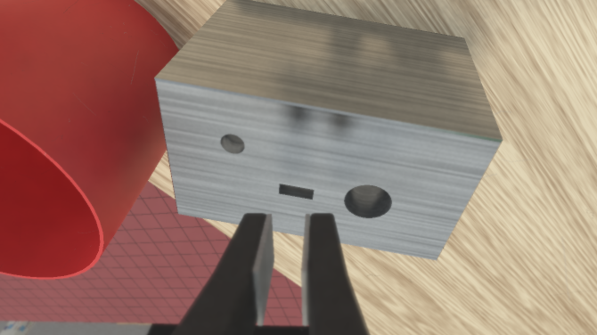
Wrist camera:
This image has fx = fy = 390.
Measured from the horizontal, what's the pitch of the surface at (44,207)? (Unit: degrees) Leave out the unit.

88

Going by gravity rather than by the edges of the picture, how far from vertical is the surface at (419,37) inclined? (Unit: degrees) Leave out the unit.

0

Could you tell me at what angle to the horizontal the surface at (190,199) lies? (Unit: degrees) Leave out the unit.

0

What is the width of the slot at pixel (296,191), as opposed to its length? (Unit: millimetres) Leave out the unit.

4

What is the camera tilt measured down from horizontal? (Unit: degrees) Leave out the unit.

48

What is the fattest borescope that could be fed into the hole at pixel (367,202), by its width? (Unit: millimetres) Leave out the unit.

14

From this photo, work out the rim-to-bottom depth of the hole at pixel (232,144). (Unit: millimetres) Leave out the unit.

4

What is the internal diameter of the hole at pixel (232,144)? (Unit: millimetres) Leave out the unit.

7

